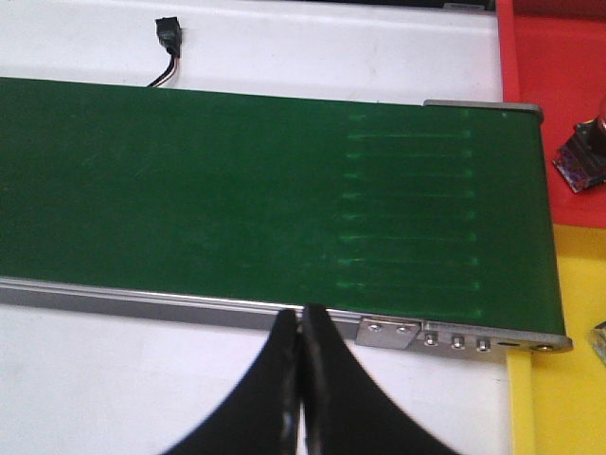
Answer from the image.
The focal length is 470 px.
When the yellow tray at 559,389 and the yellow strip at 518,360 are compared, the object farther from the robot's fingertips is the yellow tray.
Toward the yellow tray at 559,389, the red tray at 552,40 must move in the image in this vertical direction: down.
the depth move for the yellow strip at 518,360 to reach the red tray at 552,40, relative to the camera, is farther
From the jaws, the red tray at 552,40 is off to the right as seen in the photo.
